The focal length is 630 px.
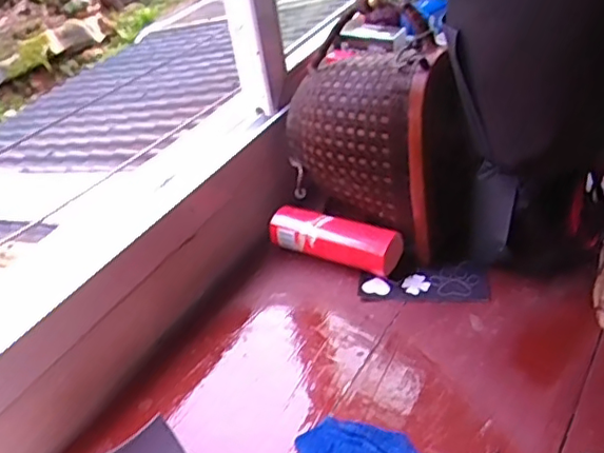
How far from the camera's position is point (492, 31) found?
1.777 ft

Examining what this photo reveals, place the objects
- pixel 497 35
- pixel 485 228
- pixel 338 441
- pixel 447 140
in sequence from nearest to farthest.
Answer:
1. pixel 338 441
2. pixel 497 35
3. pixel 485 228
4. pixel 447 140

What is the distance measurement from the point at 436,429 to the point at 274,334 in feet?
0.664

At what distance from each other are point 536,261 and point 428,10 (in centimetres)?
39.6

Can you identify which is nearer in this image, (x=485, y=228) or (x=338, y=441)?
(x=338, y=441)

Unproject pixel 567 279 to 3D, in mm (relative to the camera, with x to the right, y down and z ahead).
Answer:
(292, 59, 682)

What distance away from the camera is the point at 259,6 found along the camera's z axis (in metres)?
0.735

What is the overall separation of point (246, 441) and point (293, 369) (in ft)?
0.293

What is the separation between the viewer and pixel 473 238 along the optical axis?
70.0 centimetres

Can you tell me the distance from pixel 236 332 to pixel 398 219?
22.0cm

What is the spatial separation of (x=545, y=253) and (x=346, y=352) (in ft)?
0.785

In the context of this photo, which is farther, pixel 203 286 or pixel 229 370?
pixel 203 286

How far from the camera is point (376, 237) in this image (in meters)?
0.725

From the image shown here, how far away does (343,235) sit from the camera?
74.3 cm

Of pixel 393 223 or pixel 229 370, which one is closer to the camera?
pixel 229 370

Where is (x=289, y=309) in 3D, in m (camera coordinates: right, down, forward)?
(-0.014, 0.092, 0.710)

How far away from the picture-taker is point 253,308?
0.729 m

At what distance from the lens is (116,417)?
2.052ft

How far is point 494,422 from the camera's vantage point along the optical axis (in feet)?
1.846

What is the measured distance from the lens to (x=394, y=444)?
1.569ft

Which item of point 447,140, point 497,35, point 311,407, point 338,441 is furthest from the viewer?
point 447,140

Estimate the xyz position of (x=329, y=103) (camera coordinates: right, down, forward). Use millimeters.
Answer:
(30, -135, 698)

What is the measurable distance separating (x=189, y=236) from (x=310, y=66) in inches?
9.72
